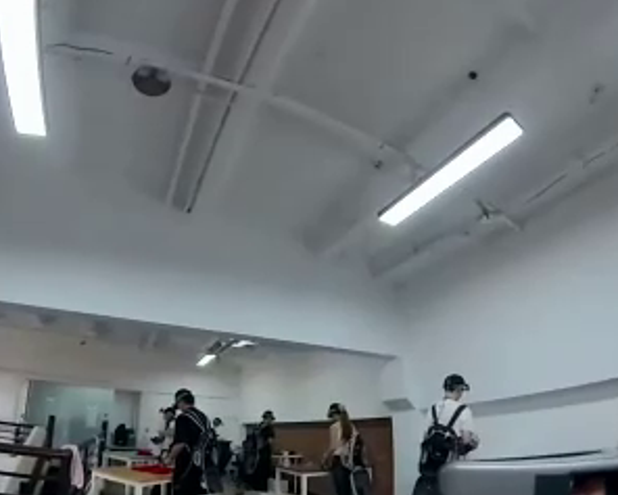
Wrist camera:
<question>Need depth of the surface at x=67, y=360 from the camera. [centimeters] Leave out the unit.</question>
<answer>446.4</answer>
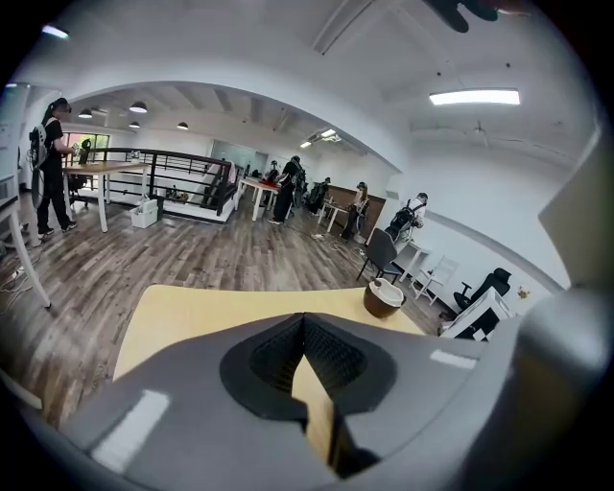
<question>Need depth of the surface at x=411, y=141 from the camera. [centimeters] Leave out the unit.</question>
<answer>273.1</answer>
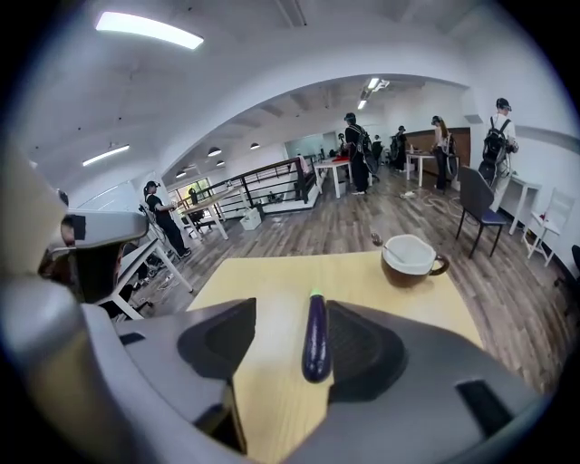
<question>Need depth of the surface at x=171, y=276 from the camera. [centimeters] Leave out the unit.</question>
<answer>184.2</answer>
